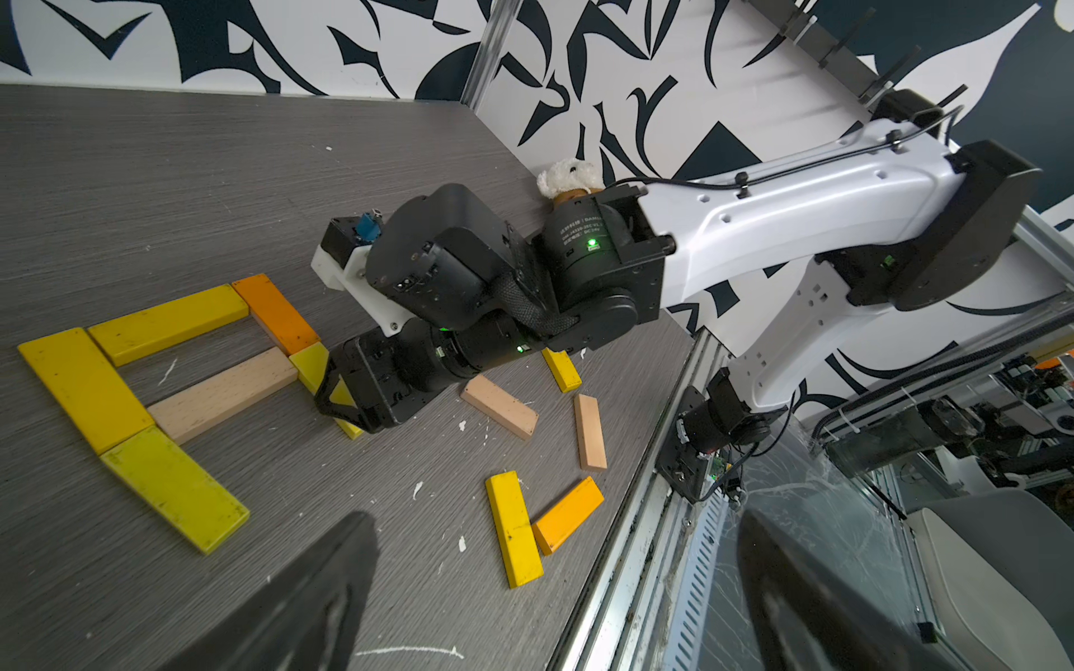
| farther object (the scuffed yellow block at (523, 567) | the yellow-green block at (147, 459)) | The scuffed yellow block |
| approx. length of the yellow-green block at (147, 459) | 90 mm |
